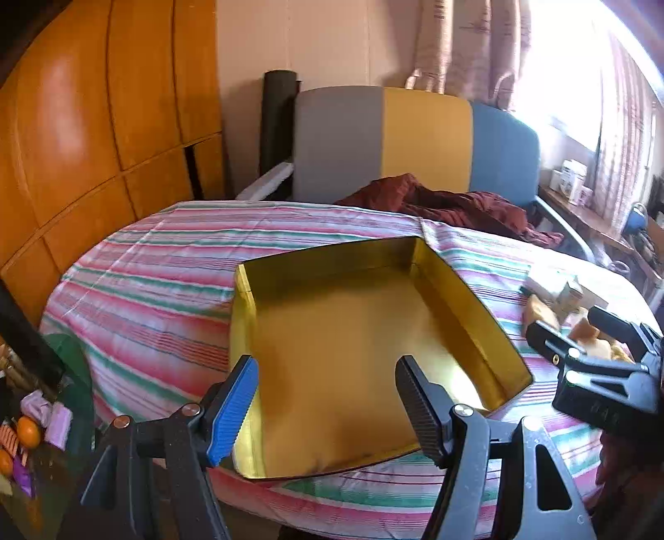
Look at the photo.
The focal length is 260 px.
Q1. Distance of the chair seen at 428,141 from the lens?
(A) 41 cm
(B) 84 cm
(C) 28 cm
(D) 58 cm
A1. B

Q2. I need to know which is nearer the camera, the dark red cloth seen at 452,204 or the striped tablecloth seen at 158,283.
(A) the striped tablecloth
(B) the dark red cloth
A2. A

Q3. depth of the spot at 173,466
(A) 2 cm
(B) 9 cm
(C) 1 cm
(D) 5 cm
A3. D

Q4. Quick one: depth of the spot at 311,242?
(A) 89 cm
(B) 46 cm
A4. B

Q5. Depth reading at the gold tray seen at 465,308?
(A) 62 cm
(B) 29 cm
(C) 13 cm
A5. B

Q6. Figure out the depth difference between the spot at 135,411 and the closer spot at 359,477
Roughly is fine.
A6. 4 cm.

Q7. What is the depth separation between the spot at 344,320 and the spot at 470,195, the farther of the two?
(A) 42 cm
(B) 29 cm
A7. B

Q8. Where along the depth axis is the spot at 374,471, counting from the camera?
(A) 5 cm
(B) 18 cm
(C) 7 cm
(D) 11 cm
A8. B

